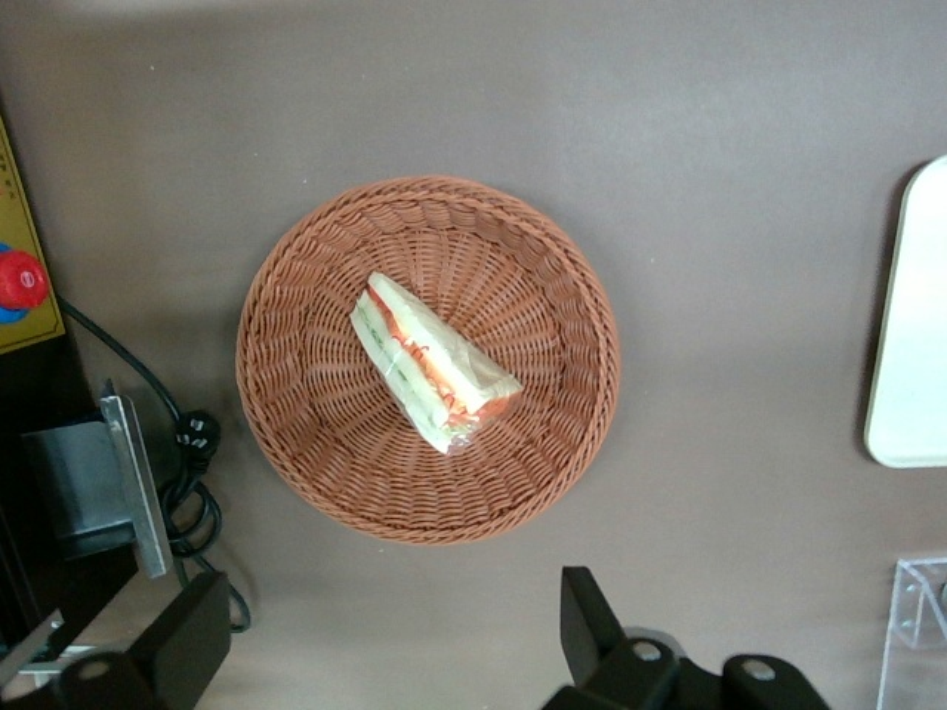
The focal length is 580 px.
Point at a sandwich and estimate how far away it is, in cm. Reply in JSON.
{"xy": [429, 361], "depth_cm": 39.6}
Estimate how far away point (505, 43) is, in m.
0.434
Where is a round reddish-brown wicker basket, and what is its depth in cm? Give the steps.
Location: (296, 429)
Opposite edges: (237, 360), (619, 360)
Span in the image = 619 − 237 = 382 px
Actual span ≈ 29.4 cm
Distance = focal length × actual span ÷ span in the image = 580 × 29.4 ÷ 382 = 44.6 cm
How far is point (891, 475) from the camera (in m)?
0.529
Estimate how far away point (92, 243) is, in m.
0.471
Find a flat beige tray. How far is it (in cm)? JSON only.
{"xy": [912, 342], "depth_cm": 49.4}
